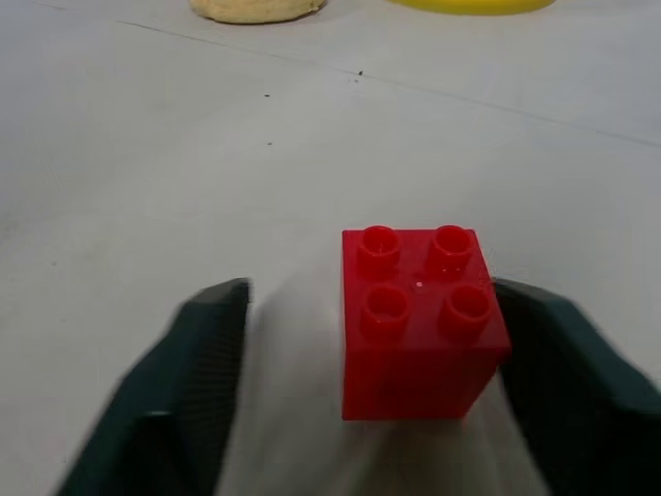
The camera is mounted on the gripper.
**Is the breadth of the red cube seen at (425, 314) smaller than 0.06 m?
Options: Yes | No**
Yes

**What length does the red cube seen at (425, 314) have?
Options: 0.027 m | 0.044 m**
0.044 m

